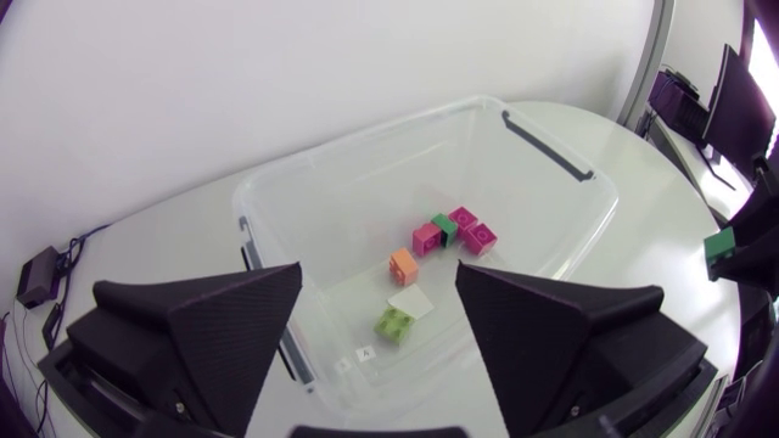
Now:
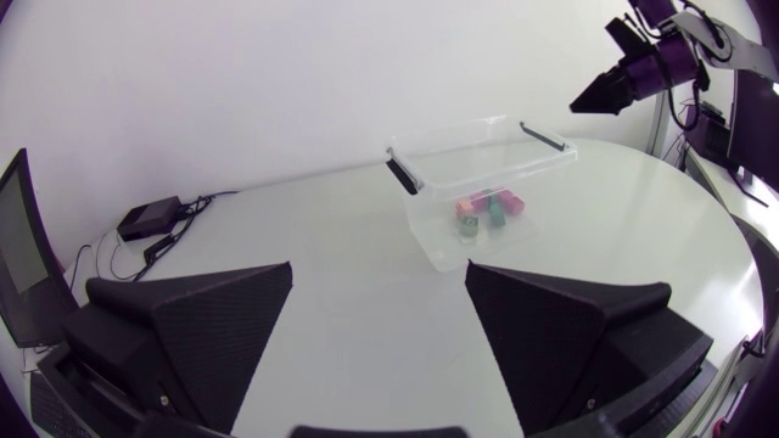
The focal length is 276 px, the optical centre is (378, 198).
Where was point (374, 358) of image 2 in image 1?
out of view
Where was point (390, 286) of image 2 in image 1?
[304, 414]
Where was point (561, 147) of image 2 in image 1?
[582, 177]
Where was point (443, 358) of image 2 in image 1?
out of view
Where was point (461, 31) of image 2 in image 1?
out of view
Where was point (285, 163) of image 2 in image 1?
[146, 182]
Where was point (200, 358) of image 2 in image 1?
on the gripper
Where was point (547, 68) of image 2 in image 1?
[512, 15]
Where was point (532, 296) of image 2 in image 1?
on the gripper
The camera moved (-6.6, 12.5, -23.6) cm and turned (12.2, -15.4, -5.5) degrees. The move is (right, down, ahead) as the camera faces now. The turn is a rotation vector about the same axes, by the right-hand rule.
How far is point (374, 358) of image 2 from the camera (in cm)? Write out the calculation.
In image 1: out of view, so can't triangulate
Estimated depth ≈ 31.5 cm
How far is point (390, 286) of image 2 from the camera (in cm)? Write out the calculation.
In image 1: (304, 414)
Lens distortion: too large to triangulate
Estimated depth ≈ 41.6 cm
